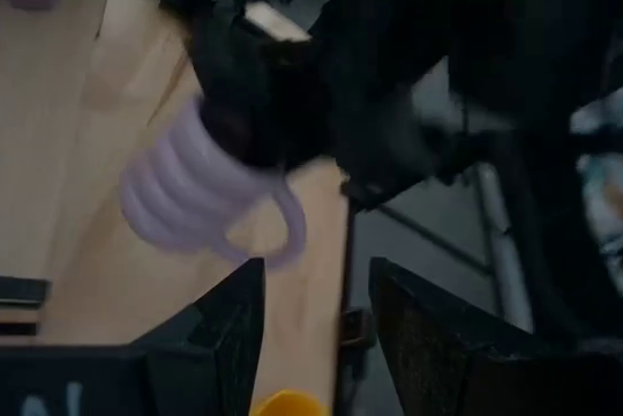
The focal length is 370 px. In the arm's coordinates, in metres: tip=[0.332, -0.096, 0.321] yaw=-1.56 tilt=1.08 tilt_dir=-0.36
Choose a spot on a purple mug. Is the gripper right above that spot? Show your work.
Purple mug: at (190, 190)
Going straight down, the gripper lands at: (97, 408)
Error right in the picture ≈ -0.013 m (as if seen from straight overhead; perspective puts the point's pixel right of the landing spot)
Error up in the picture ≈ 0.097 m
Picture right, in the arm's axes = (cos(yaw), sin(yaw)) = (cos(-1.56), sin(-1.56)) = (0.011, -1.000)
Picture up, in the arm's axes = (-sin(yaw), cos(yaw)) = (1.000, 0.011)
Move = error right * picture right + error up * picture up = -0.013 * (0.011, -1.000) + 0.097 * (1.000, 0.011) = (0.097, 0.014) m
Goal = tip + move = (0.332, -0.096) + (0.097, 0.014) = (0.429, -0.082) m
Length of the move = sqrt(0.097^2 + 0.014^2) = 0.098 m
Lined up (within 0.02 m)? 0.098 >= 0.02, so no
